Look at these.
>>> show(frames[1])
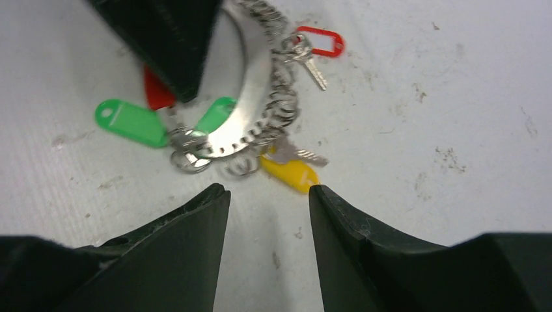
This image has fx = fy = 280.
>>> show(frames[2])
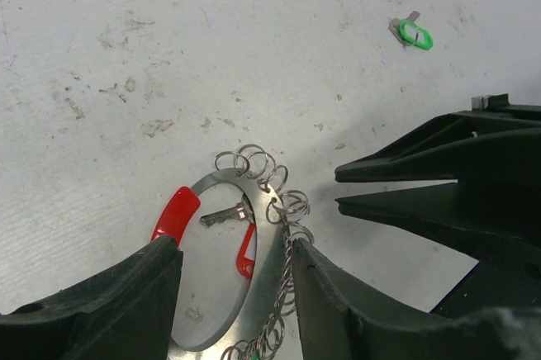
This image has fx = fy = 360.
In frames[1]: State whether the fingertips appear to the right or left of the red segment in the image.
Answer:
Right
